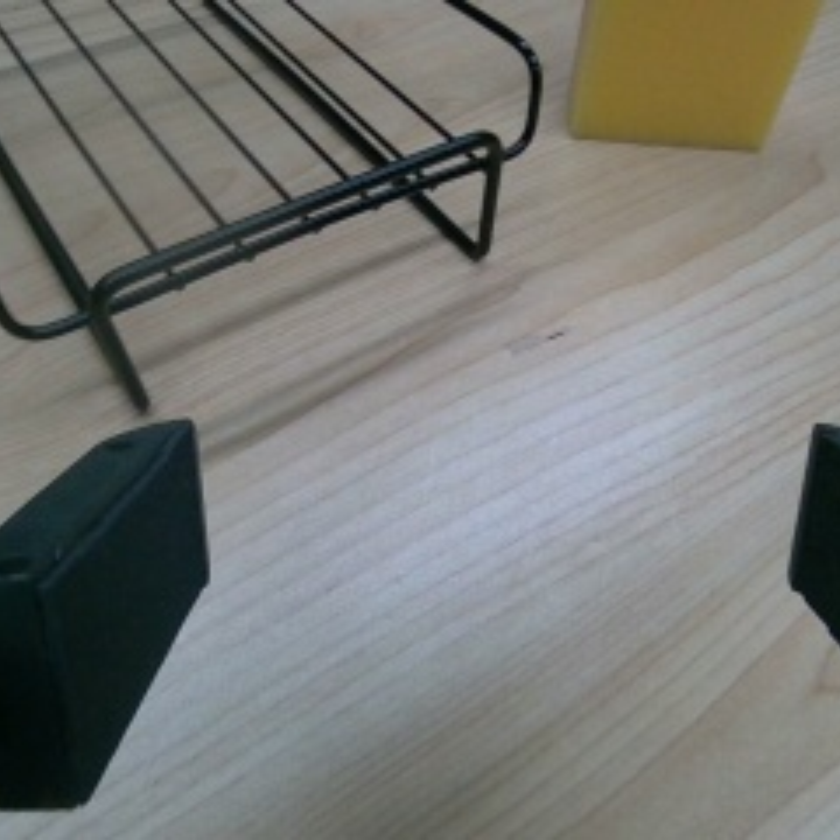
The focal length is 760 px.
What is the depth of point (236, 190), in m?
0.25
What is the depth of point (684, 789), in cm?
14.8
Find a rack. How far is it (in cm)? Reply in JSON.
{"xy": [211, 159], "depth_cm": 25.5}
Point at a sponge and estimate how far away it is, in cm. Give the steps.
Pixel: (691, 68)
Endpoints: (572, 75), (792, 75)
Apparent span = 792 - 572 = 220 px
Actual span ≈ 7.2 cm
Depth = focal length × actual span / apparent span = 760 × 7.2 / 220 = 24.9 cm
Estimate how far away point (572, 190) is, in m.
0.26
